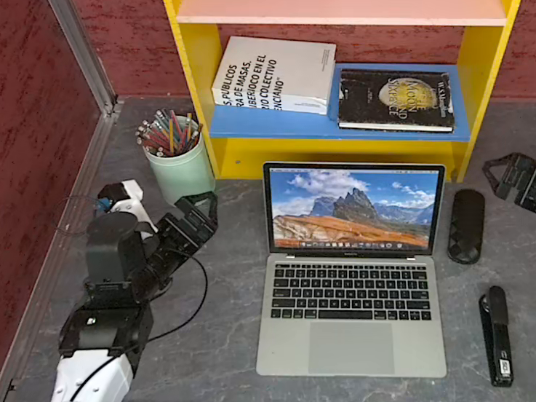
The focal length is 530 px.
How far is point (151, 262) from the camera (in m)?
0.667
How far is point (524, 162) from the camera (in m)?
0.711
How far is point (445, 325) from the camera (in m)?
0.898
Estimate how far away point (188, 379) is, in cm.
84.2
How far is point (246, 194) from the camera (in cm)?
106.8
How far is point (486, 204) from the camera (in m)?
1.036
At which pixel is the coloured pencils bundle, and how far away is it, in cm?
(169, 133), 96.8 cm
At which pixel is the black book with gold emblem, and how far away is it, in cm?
(396, 101), 100.9 cm
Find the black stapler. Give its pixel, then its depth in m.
(501, 368), 0.821 m
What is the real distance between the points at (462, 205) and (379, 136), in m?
0.220
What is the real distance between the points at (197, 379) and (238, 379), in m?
0.064
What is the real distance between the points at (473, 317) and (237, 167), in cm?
53.7
